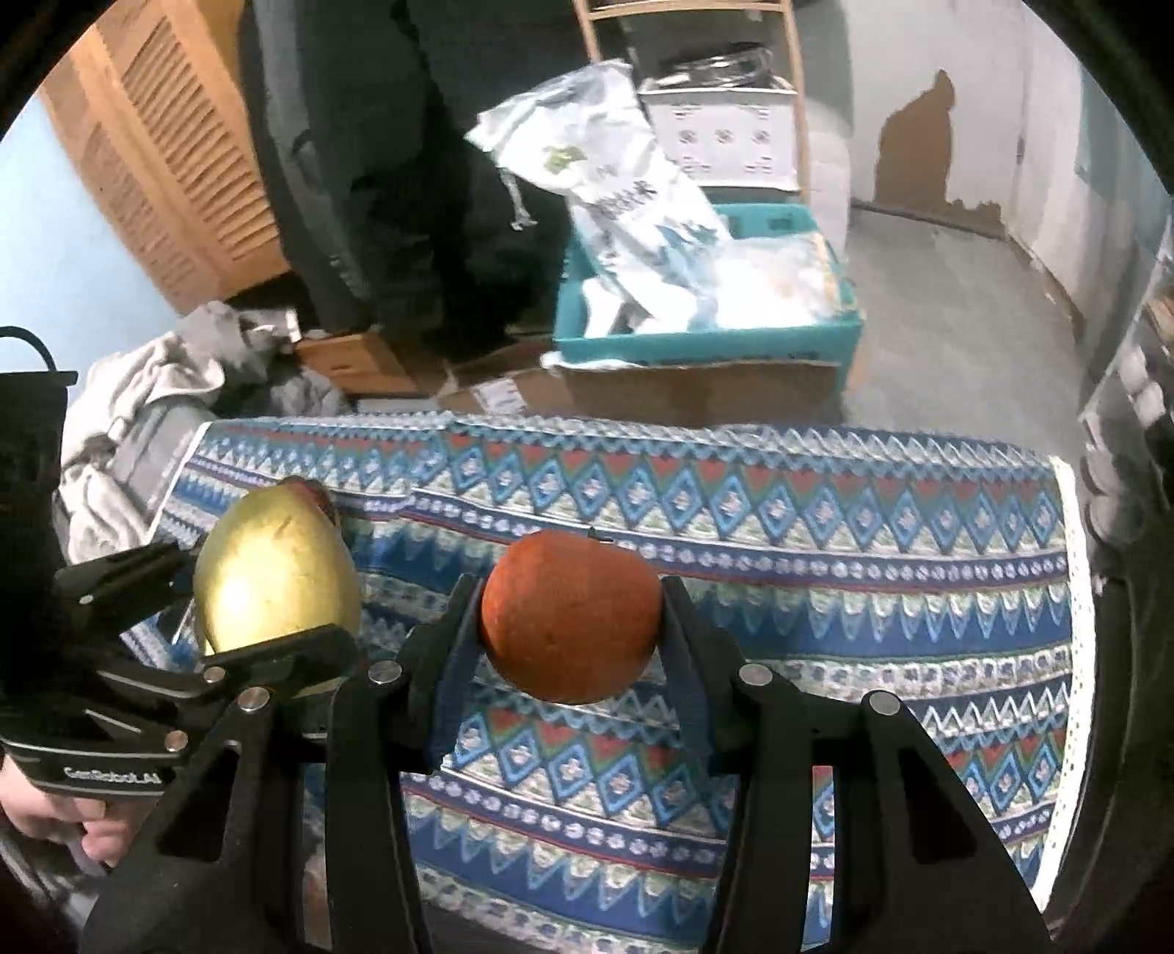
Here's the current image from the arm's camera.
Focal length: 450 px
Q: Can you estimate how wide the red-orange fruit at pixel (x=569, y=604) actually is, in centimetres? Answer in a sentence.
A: The real width of the red-orange fruit at pixel (x=569, y=604) is roughly 4.2 centimetres.
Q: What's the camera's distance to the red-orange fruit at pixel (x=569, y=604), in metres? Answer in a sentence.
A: The red-orange fruit at pixel (x=569, y=604) appears at a camera distance of 0.095 metres.
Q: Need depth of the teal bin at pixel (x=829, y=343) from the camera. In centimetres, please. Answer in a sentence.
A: Along the camera's viewing axis, the teal bin at pixel (x=829, y=343) is 41.5 centimetres out.
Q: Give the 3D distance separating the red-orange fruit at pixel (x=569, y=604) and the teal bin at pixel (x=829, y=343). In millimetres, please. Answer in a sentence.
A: The teal bin at pixel (x=829, y=343) lies at a distance from the red-orange fruit at pixel (x=569, y=604) of about 459 millimetres.
